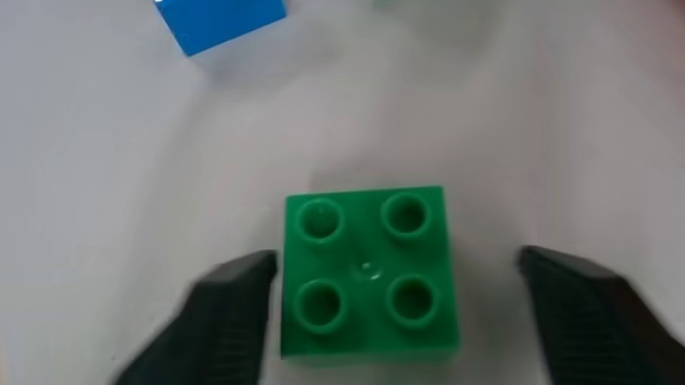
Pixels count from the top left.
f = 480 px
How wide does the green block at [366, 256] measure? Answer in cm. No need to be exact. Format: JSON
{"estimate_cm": 3}

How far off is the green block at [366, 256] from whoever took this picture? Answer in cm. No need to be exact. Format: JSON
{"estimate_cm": 9}

